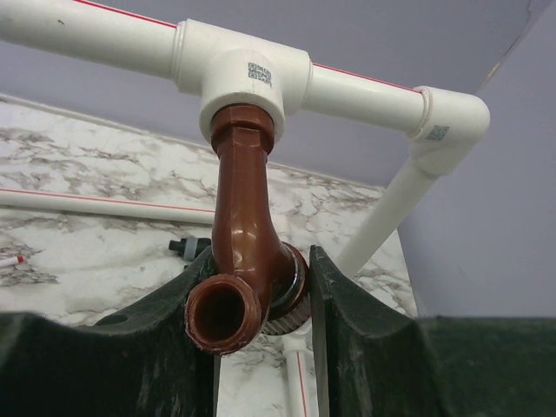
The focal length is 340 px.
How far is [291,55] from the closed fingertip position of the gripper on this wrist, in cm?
9.5

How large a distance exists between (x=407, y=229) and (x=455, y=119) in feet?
1.82

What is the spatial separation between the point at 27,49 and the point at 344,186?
2.060ft

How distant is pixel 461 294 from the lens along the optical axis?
0.56 metres

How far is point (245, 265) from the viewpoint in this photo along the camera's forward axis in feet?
0.35

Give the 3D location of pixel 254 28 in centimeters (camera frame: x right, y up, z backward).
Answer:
(-4.0, 28.4, -52.6)

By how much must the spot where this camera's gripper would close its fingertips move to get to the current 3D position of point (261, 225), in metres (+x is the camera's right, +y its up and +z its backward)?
(-0.001, 0.015, 0.033)

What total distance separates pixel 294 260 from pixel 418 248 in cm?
60.9

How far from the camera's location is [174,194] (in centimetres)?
58.9

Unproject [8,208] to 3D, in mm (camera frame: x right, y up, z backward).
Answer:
(-392, 4, -484)

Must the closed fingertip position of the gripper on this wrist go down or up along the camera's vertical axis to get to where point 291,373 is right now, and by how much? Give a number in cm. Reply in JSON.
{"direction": "down", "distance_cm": 19.9}

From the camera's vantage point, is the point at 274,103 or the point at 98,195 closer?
the point at 274,103

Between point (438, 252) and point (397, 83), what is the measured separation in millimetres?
314

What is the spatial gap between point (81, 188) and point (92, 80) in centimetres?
20.5

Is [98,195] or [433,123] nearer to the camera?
[433,123]

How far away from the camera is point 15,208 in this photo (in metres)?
0.49

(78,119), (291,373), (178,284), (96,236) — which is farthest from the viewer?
(78,119)

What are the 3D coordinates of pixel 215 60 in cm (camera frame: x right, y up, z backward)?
(-2.8, 6.6, -14.8)

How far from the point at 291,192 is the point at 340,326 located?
61.6 centimetres

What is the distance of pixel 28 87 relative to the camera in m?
0.61

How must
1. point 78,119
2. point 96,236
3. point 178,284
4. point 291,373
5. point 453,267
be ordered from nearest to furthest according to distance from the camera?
point 178,284
point 291,373
point 96,236
point 453,267
point 78,119

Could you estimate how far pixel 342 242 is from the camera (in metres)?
0.64

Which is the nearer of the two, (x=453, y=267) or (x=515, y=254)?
(x=515, y=254)

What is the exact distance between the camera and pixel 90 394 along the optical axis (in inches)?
1.85

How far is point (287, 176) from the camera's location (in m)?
0.71

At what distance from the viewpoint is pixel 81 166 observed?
569 millimetres

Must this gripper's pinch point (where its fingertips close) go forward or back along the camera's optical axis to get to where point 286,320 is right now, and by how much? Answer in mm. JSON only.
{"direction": "back", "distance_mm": 19}
